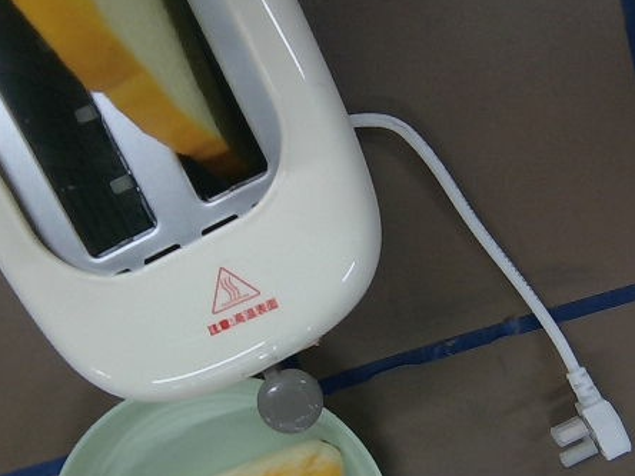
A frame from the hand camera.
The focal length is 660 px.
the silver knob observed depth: 248 millimetres
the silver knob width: 24 millimetres
